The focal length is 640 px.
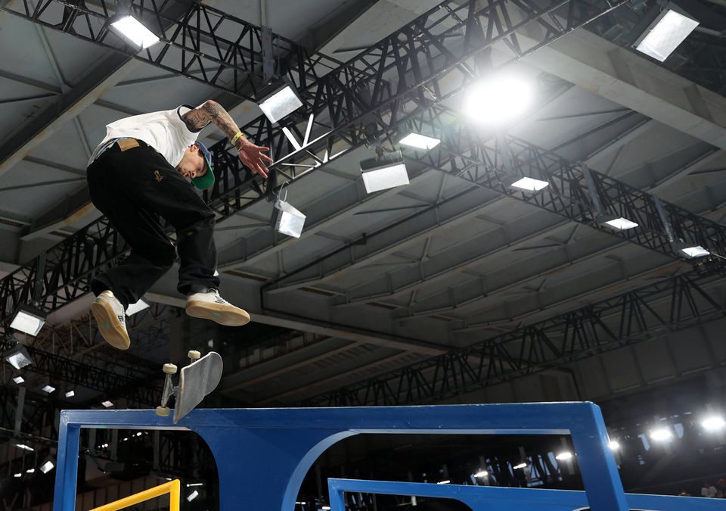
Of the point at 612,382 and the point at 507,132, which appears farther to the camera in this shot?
the point at 612,382

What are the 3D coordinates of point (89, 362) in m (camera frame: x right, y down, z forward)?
(-10.51, 4.10, 24.45)

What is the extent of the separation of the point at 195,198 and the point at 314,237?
1069 cm

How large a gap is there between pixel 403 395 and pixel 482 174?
51.1 feet

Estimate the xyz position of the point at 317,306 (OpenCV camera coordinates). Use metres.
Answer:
(-1.11, 1.23, 15.50)

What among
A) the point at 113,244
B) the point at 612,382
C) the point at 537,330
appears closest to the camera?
the point at 113,244

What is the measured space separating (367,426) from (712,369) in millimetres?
19807

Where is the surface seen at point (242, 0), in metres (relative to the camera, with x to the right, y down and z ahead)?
(-1.46, -3.09, 7.71)

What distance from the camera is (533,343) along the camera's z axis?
1688 centimetres

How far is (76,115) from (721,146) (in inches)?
381

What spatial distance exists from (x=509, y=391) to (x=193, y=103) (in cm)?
1677

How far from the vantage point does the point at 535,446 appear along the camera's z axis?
64.5 feet

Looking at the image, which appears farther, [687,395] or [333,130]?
[687,395]

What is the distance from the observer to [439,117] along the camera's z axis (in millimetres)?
9555

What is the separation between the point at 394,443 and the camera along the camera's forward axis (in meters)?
24.0

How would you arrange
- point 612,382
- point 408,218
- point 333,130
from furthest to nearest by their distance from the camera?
point 612,382
point 408,218
point 333,130

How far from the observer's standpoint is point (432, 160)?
9.73 meters

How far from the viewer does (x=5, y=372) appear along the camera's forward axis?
20.9 m

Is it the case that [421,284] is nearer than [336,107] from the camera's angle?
No

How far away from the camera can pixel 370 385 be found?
64.1 ft

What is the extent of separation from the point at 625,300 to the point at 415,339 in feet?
17.7

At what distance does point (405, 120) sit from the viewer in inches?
320

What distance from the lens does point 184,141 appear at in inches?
123
